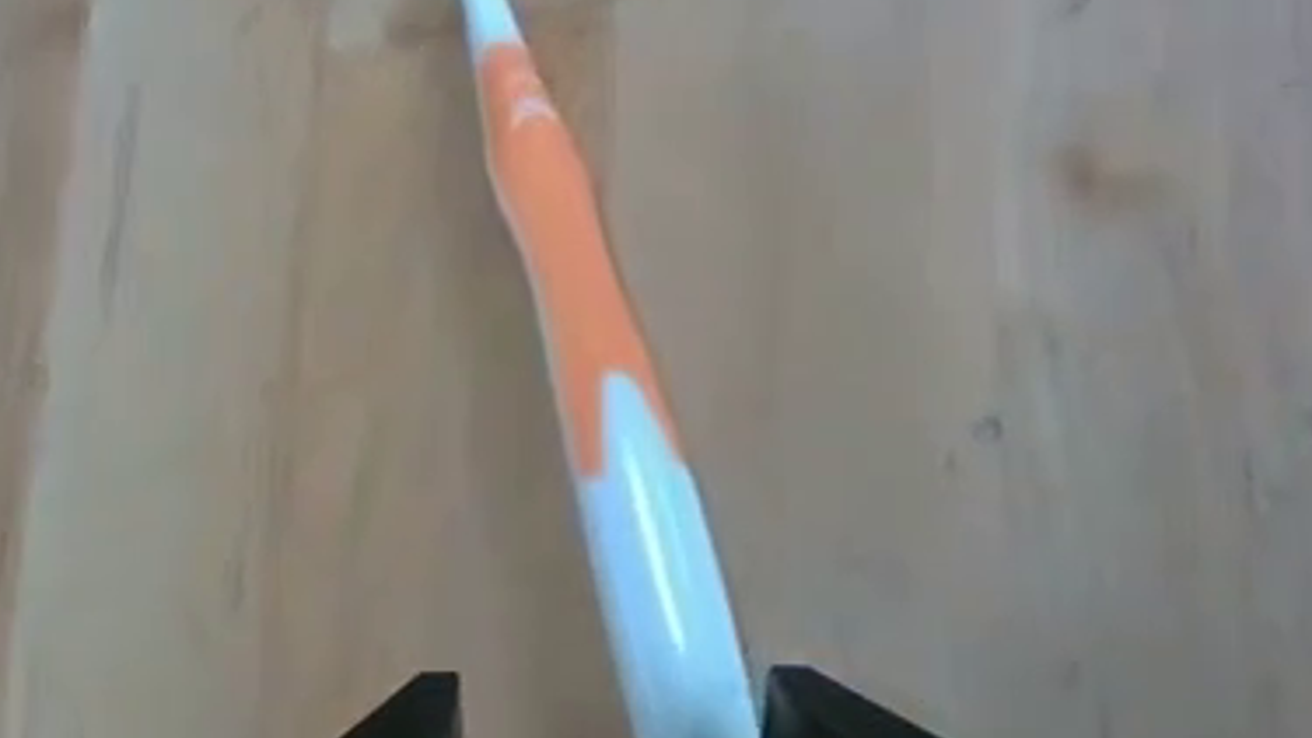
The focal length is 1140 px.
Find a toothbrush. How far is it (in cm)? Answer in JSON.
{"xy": [666, 617], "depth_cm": 11.9}
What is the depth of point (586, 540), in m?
0.13
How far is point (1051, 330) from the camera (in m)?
0.12
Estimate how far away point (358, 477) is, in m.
0.15
